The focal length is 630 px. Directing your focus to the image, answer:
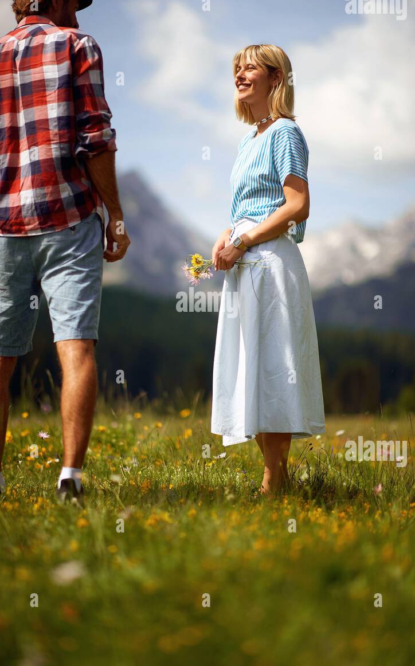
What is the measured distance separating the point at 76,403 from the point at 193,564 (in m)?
1.15

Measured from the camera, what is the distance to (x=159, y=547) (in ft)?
6.70

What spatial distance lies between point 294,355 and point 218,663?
1.84 metres

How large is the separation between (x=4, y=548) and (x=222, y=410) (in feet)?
4.45

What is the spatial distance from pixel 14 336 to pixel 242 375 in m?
1.14

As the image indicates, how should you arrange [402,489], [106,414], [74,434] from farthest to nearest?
[106,414]
[402,489]
[74,434]

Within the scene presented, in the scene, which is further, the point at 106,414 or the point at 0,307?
the point at 106,414

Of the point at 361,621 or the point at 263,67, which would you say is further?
the point at 263,67

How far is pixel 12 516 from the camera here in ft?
8.39

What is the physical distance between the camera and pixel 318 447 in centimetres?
477

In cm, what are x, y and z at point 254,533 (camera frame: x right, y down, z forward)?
(17, 71, 223)

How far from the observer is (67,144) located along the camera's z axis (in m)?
2.87

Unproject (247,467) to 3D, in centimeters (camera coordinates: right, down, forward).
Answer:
(25, 83, 389)

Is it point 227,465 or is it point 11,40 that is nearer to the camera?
point 11,40

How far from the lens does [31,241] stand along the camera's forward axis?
2.91m

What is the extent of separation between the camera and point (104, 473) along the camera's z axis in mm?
3713

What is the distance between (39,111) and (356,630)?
245 centimetres

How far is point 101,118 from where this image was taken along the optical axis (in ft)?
9.30

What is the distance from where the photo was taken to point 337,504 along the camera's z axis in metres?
3.04

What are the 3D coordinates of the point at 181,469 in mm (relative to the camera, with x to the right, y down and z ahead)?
(-147, 767, 3561)

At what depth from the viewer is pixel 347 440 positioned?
203 inches

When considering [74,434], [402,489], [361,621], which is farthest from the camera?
[402,489]

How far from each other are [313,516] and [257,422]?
615 millimetres
